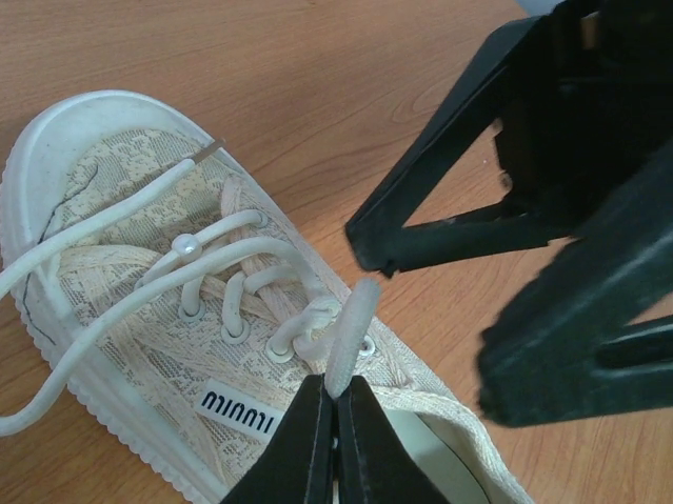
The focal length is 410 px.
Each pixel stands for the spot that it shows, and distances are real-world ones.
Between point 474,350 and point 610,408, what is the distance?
0.584 feet

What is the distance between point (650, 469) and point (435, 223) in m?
0.253

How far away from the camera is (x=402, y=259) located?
0.375 ft

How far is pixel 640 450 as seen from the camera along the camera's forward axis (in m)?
0.253

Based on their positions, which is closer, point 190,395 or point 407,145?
point 190,395

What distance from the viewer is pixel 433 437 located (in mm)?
133

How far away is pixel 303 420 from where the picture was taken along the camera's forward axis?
7.2 centimetres

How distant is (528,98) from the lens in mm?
112

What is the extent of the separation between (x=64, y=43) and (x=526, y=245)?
24.7cm

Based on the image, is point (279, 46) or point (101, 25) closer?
point (101, 25)

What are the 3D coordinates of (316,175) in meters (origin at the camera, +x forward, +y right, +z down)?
(0.246, -0.012, -0.046)

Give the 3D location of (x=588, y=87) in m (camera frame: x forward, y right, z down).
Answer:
(0.115, 0.071, -0.046)

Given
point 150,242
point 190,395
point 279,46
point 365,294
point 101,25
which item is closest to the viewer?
point 365,294

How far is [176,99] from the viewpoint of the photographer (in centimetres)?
22.9

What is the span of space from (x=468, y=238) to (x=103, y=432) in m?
0.146

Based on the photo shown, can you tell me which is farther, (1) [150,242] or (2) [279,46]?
(2) [279,46]

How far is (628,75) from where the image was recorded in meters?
0.102

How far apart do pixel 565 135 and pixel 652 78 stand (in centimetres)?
2.5

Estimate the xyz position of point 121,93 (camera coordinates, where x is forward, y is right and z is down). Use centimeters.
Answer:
(15.6, -8.3, -6.1)

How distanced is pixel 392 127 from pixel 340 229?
10.3 cm

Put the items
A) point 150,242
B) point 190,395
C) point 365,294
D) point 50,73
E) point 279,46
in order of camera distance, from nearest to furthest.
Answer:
point 365,294, point 190,395, point 150,242, point 50,73, point 279,46

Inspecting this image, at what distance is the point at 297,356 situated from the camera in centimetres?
12.6

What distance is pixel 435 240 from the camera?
0.116 metres
